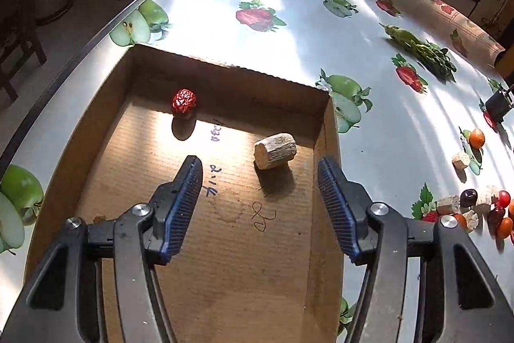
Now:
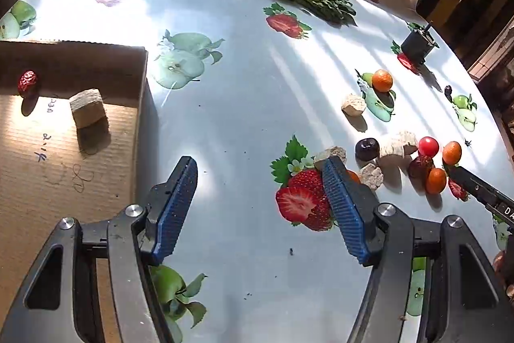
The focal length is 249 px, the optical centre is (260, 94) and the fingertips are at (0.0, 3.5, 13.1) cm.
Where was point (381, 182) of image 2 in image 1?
[476, 225]
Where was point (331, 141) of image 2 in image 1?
[447, 190]
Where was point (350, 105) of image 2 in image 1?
[460, 160]
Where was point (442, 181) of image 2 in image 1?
[509, 228]
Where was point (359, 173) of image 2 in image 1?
[465, 217]
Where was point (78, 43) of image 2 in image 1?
[253, 72]
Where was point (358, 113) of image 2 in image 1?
[463, 167]
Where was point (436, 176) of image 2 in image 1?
[506, 224]
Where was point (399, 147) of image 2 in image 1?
[490, 198]
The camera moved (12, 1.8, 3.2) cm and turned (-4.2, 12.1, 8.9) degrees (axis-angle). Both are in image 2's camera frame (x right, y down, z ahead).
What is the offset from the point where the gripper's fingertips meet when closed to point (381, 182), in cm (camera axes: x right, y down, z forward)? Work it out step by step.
In image 1: (476, 225)
Lens distortion: too large to triangulate
Estimated depth ≈ 21.3 cm
Right of the camera ≈ 11.9 cm
Down from the camera ≈ 8.6 cm
Offset = (right, down, depth) − fingertips = (11.9, 8.6, 21.3) − (0.0, 3.5, 13.1) = (11.9, 5.1, 8.2) cm
If I closed now, would that point be between the fingertips? no
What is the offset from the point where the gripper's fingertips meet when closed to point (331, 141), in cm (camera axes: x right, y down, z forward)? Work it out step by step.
In image 1: (447, 190)
Lens distortion: too large to triangulate
Estimated depth ≈ 25.4 cm
Right of the camera ≈ 7.5 cm
Down from the camera ≈ 5.0 cm
Offset = (right, down, depth) − fingertips = (7.5, 5.0, 25.4) − (0.0, 3.5, 13.1) = (7.5, 1.5, 12.3) cm
If I closed now, would that point be between the fingertips? no
